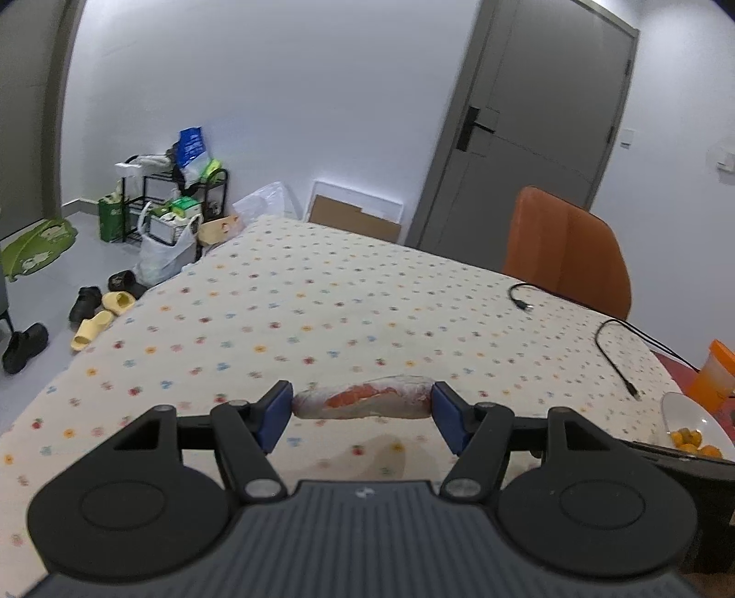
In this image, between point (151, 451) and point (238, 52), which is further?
point (238, 52)

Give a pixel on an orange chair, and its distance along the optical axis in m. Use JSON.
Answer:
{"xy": [570, 249], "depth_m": 0.665}

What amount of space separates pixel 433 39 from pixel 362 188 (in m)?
0.832

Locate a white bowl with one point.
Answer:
(680, 410)

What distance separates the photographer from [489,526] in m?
0.048

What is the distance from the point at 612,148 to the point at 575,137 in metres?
0.226

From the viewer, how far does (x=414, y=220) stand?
1.630 meters

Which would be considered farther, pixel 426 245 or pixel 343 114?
pixel 426 245

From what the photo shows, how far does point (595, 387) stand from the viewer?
308 millimetres

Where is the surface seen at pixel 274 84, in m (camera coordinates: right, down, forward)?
(-0.437, -1.078, 1.361)

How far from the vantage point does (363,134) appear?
146.3 centimetres

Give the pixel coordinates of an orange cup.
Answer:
(715, 377)

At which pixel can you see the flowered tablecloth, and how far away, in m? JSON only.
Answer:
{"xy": [322, 313], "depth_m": 0.300}

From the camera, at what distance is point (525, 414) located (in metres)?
0.251

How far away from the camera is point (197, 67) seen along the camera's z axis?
1311mm

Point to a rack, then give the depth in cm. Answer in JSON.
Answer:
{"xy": [223, 178], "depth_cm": 156.9}

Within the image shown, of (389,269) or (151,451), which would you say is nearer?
(151,451)

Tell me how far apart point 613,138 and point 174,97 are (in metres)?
2.330

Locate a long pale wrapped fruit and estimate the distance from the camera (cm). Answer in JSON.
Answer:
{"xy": [368, 397], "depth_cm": 13.5}

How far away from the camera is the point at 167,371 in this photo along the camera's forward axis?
195mm

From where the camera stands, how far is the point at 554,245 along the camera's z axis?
0.629 metres

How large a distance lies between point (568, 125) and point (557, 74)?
270mm

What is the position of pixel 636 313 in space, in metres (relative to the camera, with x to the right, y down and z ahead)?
(1.056, 0.025, 1.023)
